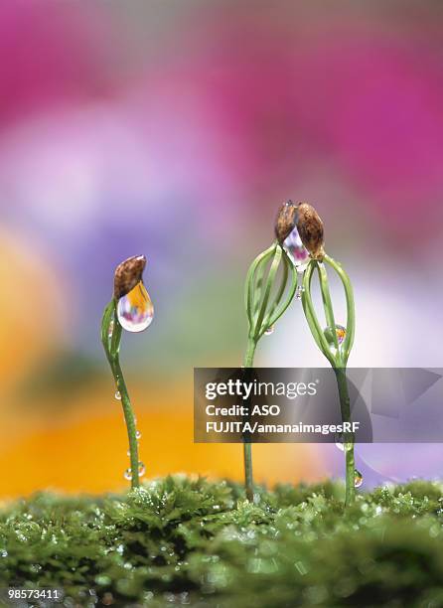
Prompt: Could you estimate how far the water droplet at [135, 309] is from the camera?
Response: 4.2 in

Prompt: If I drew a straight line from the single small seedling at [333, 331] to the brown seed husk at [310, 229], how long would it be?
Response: 0.4 in

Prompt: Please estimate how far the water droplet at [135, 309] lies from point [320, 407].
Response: 0.9 in

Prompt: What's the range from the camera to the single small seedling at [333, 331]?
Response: 4.2 in

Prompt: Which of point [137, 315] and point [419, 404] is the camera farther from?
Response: Point [419, 404]

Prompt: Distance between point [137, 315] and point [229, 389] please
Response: 0.5 in

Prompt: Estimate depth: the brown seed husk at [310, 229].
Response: 4.0 in

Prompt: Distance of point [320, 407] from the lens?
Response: 4.5 in

